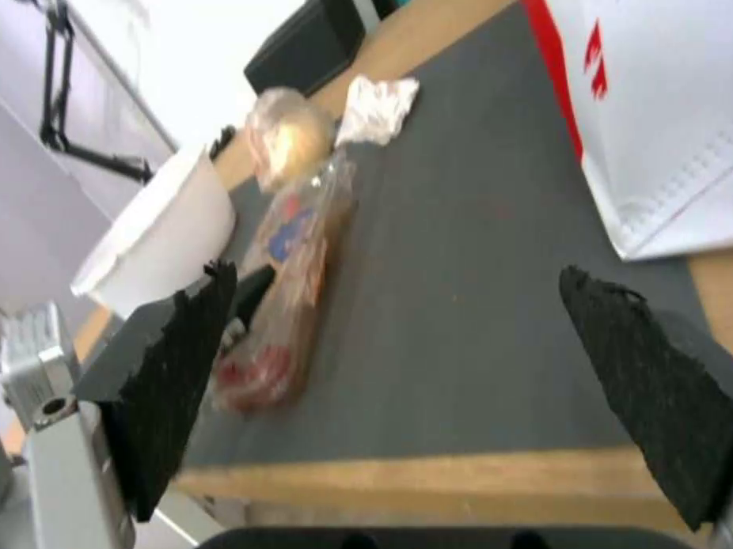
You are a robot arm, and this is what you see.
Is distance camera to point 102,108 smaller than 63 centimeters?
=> No
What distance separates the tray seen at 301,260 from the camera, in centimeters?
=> Its depth is about 31.6 centimeters.
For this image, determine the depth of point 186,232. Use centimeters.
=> Somewhere near 47.9 centimeters.
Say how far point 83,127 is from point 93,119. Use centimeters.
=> ~4.9 centimeters
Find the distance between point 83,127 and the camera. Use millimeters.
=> Approximately 1077 millimeters.
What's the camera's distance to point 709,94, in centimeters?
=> I'd estimate 14.3 centimeters.
